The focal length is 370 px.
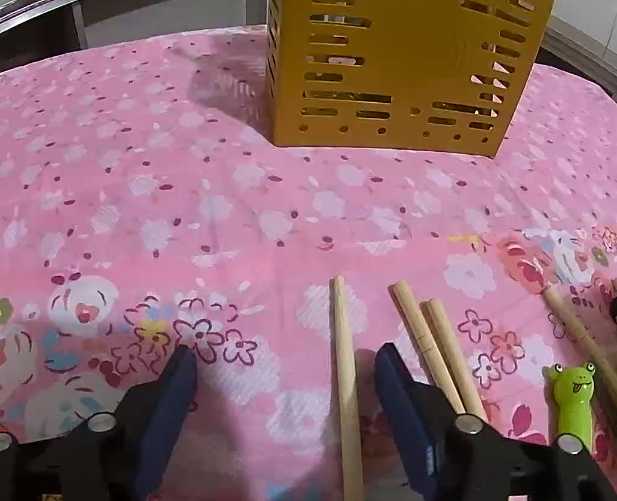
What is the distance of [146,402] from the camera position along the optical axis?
79mm

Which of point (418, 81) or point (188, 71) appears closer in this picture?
point (418, 81)

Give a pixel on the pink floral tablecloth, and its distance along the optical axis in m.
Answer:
(105, 190), 0.163 m

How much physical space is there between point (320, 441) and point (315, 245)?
8.0 cm

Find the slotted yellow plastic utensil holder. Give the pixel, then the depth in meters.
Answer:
(404,54), 0.165 meters

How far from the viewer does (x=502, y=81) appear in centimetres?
18.1

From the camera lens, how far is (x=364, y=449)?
0.11 metres

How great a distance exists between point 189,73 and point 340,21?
0.15 meters

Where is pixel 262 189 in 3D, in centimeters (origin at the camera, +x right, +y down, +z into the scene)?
(-2.2, -2.9, 17.4)

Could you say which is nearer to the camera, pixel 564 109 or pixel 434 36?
pixel 434 36

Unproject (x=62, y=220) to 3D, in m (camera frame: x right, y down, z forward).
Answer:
(-0.117, -0.015, 0.148)

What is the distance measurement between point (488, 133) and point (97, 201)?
0.23 metres

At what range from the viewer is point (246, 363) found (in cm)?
12.1

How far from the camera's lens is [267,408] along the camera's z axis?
112 mm

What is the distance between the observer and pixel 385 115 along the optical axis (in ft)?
0.64

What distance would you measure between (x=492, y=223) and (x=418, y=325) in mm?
84

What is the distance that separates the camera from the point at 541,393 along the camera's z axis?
12.2 centimetres

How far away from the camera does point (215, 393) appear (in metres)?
0.11

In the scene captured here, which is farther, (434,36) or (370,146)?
(370,146)
